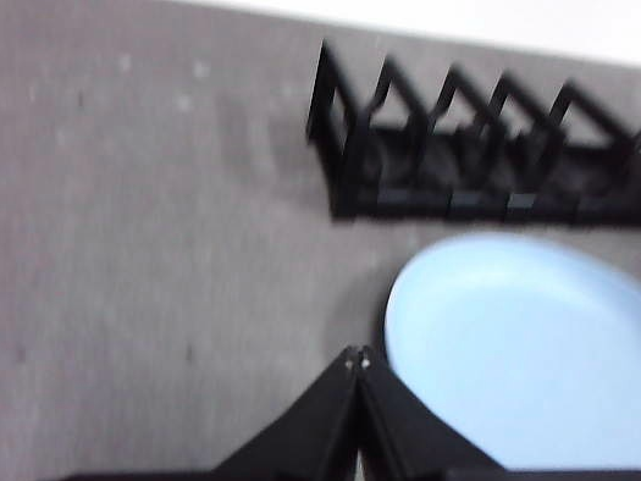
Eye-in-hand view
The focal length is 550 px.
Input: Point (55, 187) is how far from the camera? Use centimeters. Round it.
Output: Roughly 36 centimeters.
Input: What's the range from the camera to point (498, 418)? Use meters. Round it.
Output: Roughly 0.27 meters.
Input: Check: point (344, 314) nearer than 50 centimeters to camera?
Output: Yes.
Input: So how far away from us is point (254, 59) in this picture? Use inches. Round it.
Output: Roughly 23 inches.
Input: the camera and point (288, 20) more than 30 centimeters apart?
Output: Yes.
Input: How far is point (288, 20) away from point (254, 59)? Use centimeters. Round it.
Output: Roughly 14 centimeters.
